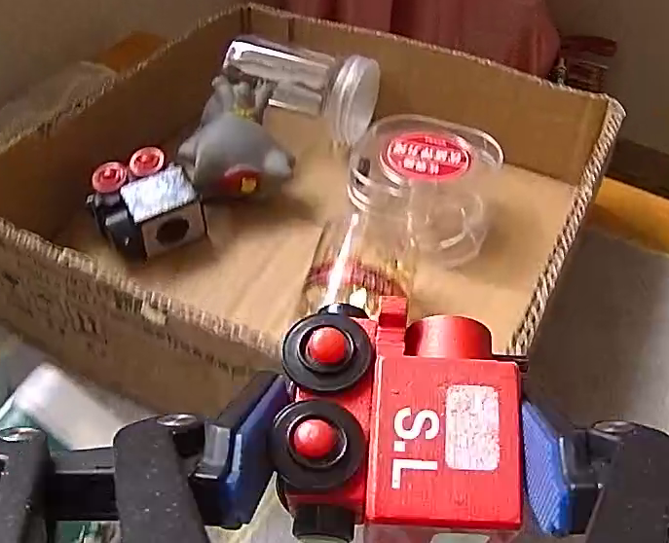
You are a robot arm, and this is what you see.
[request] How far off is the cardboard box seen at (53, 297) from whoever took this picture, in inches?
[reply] Maybe 11.5 inches.
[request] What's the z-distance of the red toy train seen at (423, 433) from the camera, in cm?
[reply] Roughly 12.4 centimetres.
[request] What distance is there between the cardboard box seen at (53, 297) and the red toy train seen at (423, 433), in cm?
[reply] Looks like 21.6 centimetres.
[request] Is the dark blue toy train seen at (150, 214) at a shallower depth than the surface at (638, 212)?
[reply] Yep
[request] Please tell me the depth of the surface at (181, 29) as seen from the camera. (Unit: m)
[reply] It's roughly 0.670 metres from the lens.
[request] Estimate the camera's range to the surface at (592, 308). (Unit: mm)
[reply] I'd say 365 millimetres.
